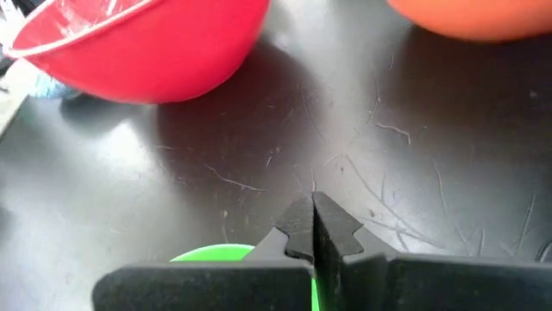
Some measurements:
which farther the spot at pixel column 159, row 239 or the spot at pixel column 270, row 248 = spot at pixel column 159, row 239
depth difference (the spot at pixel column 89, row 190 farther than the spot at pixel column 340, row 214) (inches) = 6
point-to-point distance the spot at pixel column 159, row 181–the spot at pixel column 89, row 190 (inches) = 3
